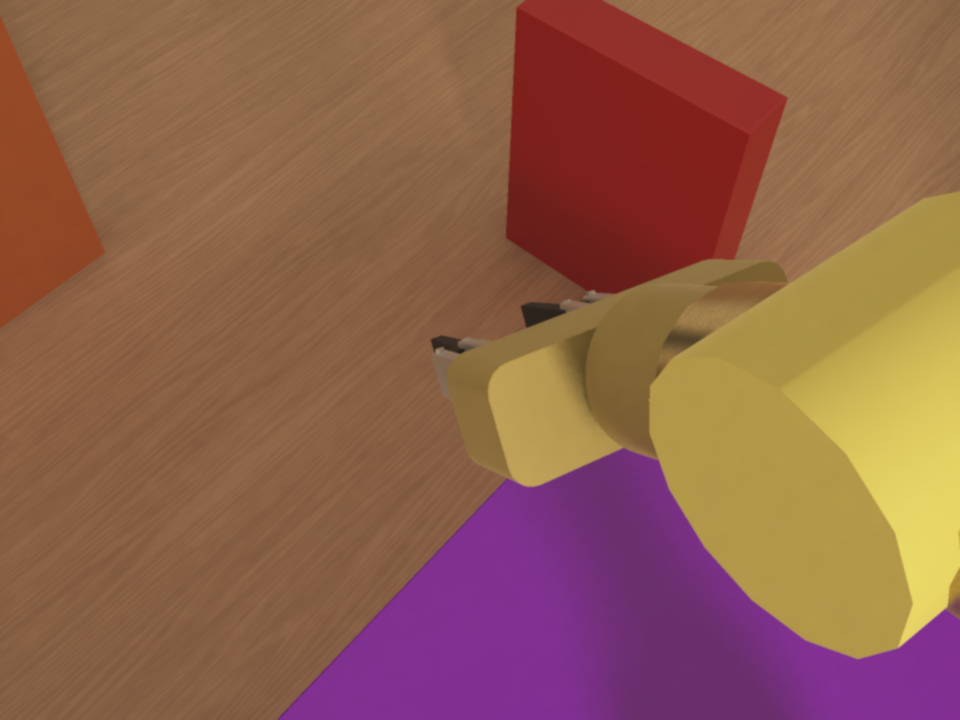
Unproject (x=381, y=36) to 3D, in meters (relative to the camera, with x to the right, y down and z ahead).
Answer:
(-0.216, -0.709, 2.281)

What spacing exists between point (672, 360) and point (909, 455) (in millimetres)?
69

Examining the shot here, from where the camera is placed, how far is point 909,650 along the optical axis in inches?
33.85

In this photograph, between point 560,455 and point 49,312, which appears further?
point 49,312

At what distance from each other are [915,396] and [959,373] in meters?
0.015

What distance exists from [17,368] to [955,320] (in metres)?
1.768

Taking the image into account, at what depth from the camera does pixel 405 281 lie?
189.7cm

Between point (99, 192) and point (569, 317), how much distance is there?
5.845ft

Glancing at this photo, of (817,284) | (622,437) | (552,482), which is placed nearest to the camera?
(817,284)

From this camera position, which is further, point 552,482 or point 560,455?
point 552,482

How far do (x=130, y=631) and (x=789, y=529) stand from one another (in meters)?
1.419

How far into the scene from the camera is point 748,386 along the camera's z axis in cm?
26.8

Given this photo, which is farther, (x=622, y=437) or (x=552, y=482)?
(x=552, y=482)

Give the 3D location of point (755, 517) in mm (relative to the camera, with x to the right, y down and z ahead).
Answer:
(79, 45, 299)

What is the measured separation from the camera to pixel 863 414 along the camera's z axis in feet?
0.830

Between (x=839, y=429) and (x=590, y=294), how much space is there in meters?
0.294

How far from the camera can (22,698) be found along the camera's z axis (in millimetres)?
1469

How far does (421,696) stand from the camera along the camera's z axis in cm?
83.5

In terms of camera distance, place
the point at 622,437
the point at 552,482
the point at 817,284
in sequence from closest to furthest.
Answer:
the point at 817,284 → the point at 622,437 → the point at 552,482

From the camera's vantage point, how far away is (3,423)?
5.645 feet

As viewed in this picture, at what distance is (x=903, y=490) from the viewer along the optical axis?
0.817 feet

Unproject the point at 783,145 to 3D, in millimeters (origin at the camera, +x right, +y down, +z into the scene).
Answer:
(613, -433, 2104)

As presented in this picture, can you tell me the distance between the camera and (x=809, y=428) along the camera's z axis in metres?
0.254
